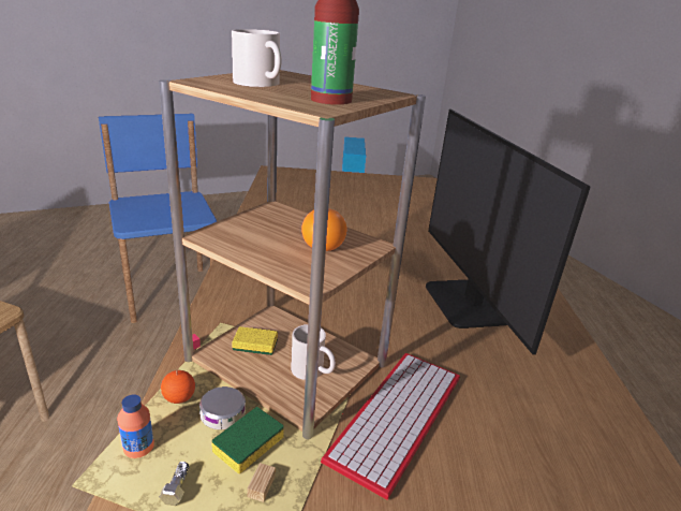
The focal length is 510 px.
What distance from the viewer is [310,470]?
872 millimetres

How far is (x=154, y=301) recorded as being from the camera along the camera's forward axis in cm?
248.7

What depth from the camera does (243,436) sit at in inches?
34.94

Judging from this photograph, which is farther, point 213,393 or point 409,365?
point 409,365

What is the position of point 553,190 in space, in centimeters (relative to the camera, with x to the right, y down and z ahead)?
(41.8, -12.7, 100.7)

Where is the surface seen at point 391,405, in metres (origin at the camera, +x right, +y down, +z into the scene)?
(0.102, 0.296, 1.003)

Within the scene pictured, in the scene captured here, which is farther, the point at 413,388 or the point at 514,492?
the point at 413,388

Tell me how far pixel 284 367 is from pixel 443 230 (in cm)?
67.9

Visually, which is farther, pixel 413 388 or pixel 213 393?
pixel 413 388

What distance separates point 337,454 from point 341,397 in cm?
14.4

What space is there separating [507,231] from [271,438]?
689 mm

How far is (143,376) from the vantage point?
2.016 meters

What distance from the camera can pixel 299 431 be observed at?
3.109 ft

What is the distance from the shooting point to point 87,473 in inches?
32.64

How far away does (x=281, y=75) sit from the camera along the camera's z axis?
95.3 cm

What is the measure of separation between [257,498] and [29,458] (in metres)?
1.243

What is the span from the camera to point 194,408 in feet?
3.201
